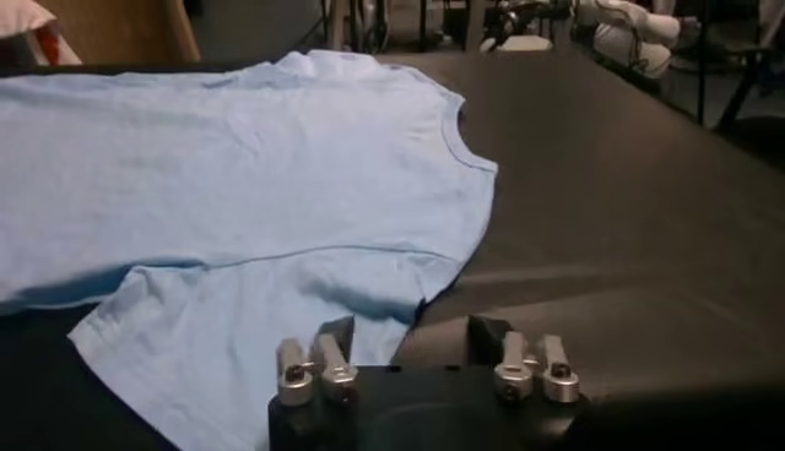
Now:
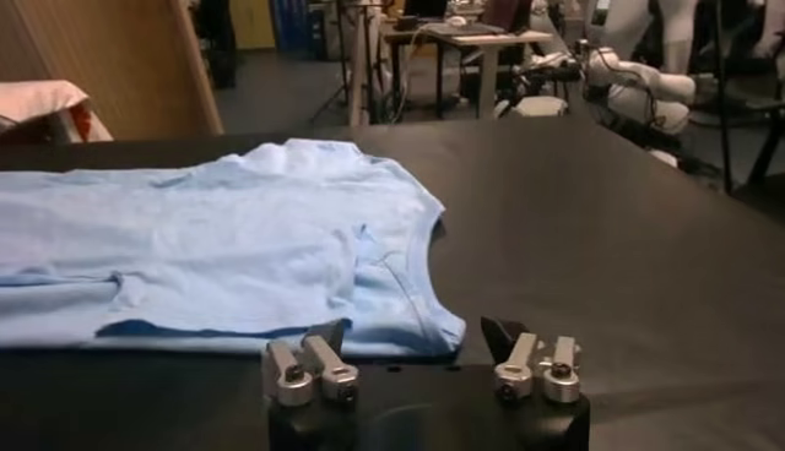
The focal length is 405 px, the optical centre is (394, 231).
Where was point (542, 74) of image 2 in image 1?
[532, 10]
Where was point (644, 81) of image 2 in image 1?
[632, 21]
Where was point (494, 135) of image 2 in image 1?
[490, 68]
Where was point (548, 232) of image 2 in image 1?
[541, 155]
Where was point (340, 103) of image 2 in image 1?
[319, 37]
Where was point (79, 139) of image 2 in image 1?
[47, 64]
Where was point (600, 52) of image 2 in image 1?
out of view
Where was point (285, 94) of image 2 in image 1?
[259, 25]
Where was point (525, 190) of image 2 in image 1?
[520, 119]
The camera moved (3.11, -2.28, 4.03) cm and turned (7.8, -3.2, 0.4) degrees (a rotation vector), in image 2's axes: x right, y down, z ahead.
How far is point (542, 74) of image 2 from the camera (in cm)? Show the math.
In image 1: (532, 10)
Lens distortion: small
With the camera's turn undone = (532, 10) rotated by (-7.8, 3.2, -0.4) degrees = (547, 72)
Parallax in x = 547 − 542 = 5 px, too small to triangulate
Depth by eye ≈ 131.4 cm
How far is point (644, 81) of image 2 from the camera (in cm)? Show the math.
In image 1: (632, 21)
Lens distortion: small
With the camera's turn undone = (632, 21) rotated by (-7.8, 3.2, -0.4) degrees = (647, 79)
Parallax in x = 647 − 644 = 3 px, too small to triangulate
Depth by eye ≈ 133.8 cm
